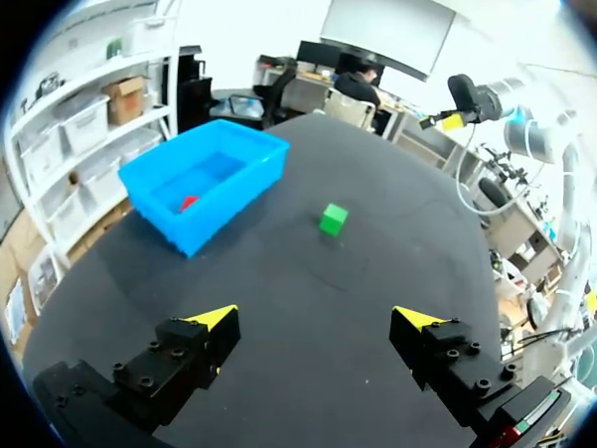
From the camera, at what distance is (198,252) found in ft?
0.774

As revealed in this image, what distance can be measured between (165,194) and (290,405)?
0.331 metres

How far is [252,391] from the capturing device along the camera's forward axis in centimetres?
14.3

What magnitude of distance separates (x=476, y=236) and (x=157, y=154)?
0.732 metres

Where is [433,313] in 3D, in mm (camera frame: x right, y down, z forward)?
(194, 129, 237)

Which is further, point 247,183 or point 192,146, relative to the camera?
point 192,146

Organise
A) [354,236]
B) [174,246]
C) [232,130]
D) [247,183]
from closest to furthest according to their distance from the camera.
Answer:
[174,246], [247,183], [354,236], [232,130]

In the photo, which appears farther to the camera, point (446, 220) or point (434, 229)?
point (446, 220)

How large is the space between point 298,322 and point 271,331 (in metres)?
0.031

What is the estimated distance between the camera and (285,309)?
21.2 centimetres

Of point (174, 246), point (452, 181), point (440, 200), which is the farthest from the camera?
point (452, 181)

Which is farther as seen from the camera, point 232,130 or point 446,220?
point 446,220

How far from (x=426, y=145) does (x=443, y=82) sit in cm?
97.1

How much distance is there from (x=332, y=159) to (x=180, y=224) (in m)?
0.387

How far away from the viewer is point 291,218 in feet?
1.023

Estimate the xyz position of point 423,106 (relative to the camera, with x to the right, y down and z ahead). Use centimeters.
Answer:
(160.6, -158.0, 208.7)

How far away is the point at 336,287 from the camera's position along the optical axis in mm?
245

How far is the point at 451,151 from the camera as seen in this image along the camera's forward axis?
2.045m

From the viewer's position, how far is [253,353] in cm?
17.1

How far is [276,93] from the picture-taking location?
3.602 feet

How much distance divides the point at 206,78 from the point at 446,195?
171.8cm

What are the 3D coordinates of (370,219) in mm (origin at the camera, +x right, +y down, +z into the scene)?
(125, -9, 353)

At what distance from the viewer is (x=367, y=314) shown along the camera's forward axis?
22.5 centimetres
